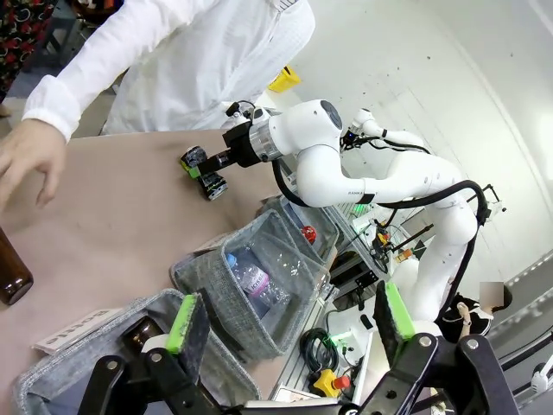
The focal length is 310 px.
depth offset the point at (524, 278) relative to the point at (222, 310):
2346 mm
distant one of the point at (474, 101), the point at (219, 69):
The point at (474, 101)
the point at (525, 274) camera range:
2854 mm
the point at (314, 360) depth value:
887 mm
the point at (186, 109) depth (from camera):
798 mm
